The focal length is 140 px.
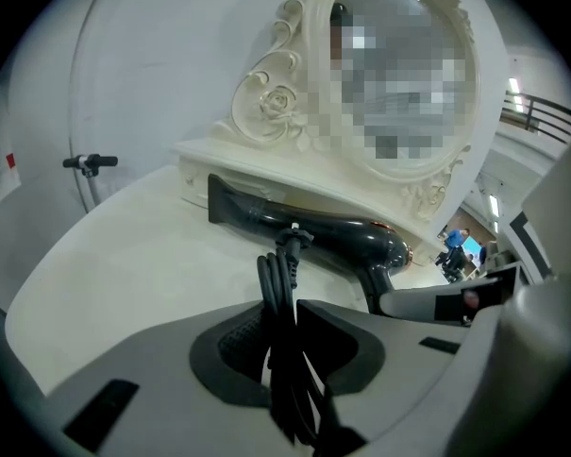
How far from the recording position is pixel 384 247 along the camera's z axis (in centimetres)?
15.0

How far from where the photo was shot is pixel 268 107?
0.21 meters

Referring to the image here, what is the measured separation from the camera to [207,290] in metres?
0.13

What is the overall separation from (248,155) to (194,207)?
12.2 cm

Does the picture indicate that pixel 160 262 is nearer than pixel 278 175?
Yes

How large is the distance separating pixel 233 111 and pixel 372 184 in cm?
34.7

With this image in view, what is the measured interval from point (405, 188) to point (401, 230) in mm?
148

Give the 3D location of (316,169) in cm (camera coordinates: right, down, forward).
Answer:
(6.8, -13.0, 29.6)

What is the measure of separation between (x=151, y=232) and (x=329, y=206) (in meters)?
0.26

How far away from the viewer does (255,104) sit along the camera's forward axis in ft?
0.68

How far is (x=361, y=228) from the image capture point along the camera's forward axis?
153mm

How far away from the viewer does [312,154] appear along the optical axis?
278 mm

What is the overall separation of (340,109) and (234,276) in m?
0.33

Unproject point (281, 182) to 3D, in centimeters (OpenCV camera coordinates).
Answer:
(-0.5, -6.1, 18.5)

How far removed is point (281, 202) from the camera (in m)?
0.22

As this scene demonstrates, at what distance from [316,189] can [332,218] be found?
6.4 cm

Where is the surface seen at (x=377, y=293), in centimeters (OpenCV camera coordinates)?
(10.2, 7.1, 13.4)

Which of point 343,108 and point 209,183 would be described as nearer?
point 209,183

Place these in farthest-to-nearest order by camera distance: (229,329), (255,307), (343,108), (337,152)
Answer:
(337,152)
(343,108)
(255,307)
(229,329)

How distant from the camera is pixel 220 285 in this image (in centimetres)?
13.7

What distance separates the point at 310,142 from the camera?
26.3cm

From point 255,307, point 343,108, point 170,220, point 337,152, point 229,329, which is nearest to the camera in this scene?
point 229,329

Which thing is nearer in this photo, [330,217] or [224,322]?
[224,322]
